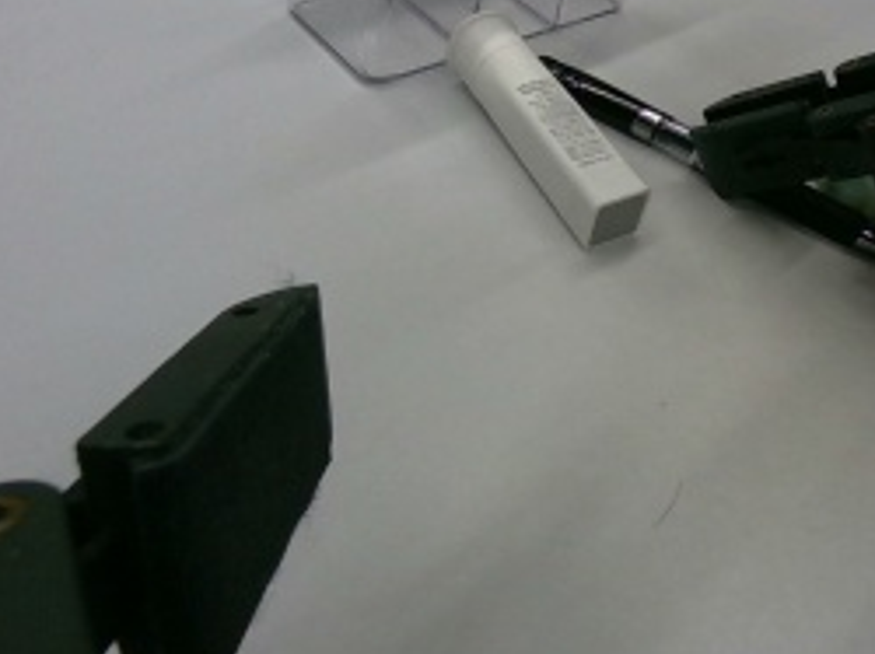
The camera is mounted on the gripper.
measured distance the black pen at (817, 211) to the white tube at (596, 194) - 8 centimetres
